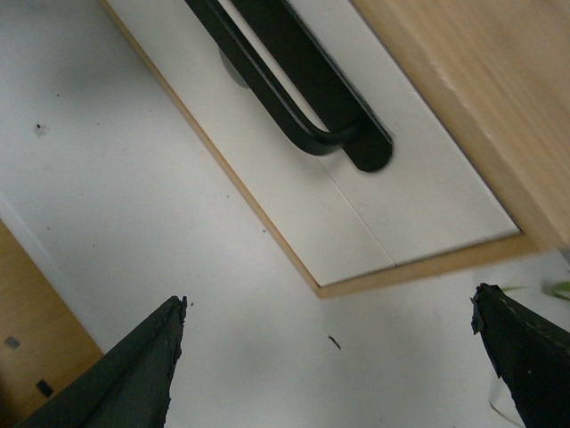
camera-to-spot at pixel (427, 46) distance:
0.14 m
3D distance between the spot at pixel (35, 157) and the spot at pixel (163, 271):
0.13 m
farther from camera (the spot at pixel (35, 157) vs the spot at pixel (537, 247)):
the spot at pixel (35, 157)
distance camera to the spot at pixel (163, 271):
0.28 m
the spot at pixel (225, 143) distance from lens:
0.30 m
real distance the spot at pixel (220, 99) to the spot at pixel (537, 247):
0.22 m
